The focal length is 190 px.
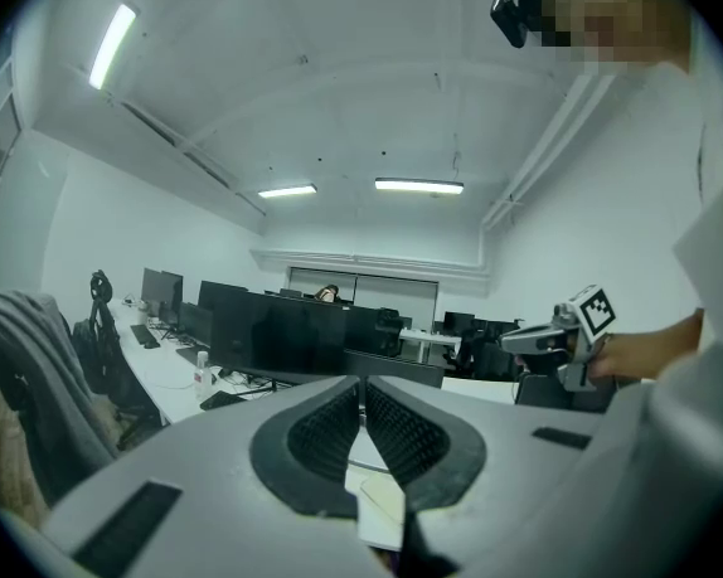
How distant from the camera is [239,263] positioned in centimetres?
399.8

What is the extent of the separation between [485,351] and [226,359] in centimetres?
178.3

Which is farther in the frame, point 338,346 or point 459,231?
point 459,231

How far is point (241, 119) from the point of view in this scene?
72.38 inches

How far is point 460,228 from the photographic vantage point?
3.43m

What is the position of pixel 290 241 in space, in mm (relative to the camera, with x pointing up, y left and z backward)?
(1183, 1768, -4445)

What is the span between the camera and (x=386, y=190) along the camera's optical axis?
3.32 metres

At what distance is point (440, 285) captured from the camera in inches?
144.16

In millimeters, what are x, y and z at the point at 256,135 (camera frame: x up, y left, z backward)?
(2380, 1635, -2198)

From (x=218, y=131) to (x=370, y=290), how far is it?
410.7cm

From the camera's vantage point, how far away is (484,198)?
2.89 m

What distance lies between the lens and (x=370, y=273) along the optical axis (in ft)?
13.38

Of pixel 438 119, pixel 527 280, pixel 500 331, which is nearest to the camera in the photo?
pixel 500 331

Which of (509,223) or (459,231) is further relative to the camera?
(459,231)

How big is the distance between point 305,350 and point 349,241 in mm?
3530

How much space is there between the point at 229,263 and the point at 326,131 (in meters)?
3.36

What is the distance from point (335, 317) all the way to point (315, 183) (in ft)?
11.48

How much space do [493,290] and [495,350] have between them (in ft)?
7.68

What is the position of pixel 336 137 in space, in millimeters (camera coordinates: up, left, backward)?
(2180, 348, -2266)

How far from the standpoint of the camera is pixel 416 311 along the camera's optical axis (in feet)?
12.64

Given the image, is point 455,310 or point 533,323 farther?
point 455,310

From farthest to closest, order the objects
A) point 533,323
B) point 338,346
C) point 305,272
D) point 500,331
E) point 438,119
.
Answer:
point 305,272, point 533,323, point 438,119, point 500,331, point 338,346

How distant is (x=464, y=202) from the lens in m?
3.17
